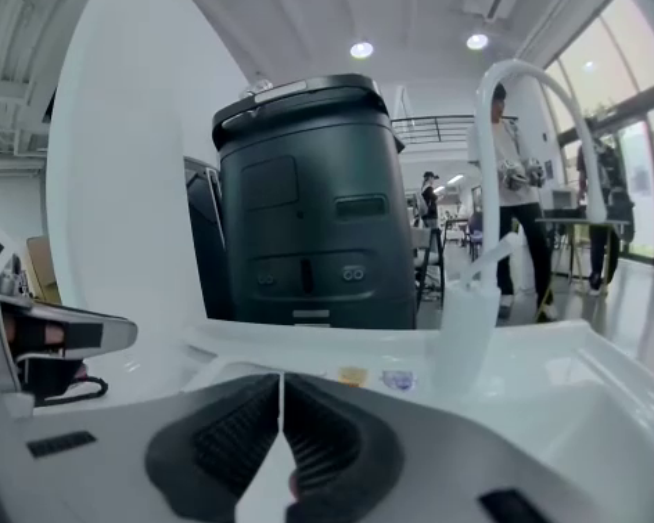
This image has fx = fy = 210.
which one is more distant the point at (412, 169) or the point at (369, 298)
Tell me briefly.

Probably the point at (412, 169).

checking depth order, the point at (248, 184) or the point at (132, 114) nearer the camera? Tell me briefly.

The point at (132, 114).

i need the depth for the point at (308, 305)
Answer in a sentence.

The depth is 53.2 centimeters.

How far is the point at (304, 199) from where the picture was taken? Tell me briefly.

Estimated at 49.7 centimeters.

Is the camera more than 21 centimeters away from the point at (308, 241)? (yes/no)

Yes

